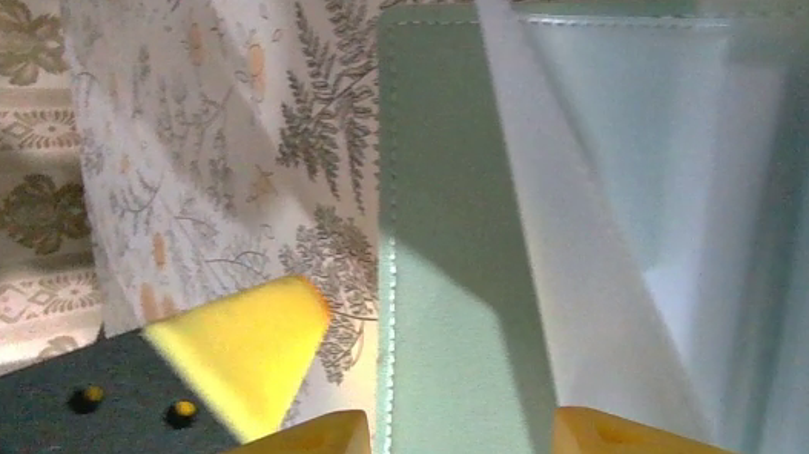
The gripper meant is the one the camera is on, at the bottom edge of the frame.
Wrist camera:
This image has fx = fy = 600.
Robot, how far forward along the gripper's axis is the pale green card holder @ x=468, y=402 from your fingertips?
24 mm
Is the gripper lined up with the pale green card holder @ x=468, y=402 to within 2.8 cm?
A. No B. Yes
B. Yes
